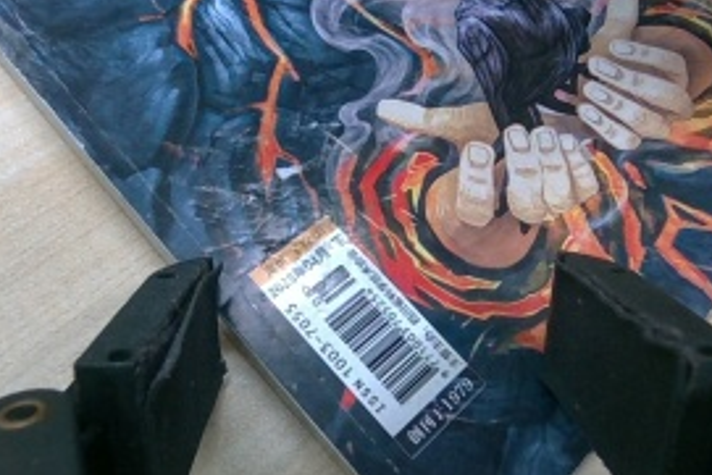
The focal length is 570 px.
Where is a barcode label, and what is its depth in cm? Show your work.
Position in the image: (411, 379)
Edges: (289, 247), (448, 422)
Size in pixels = sqrt((448 - 289)^2 + (422 - 247)^2) = 236 px
Physical size: about 4.3 cm
Depth = focal length * physical size / size in pixels = 570 * 4.3 / 236 = 10.4 cm
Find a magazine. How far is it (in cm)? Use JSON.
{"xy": [379, 116], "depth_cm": 12.6}
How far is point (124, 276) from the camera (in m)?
0.113
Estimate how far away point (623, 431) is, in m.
0.073
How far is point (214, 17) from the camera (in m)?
0.134
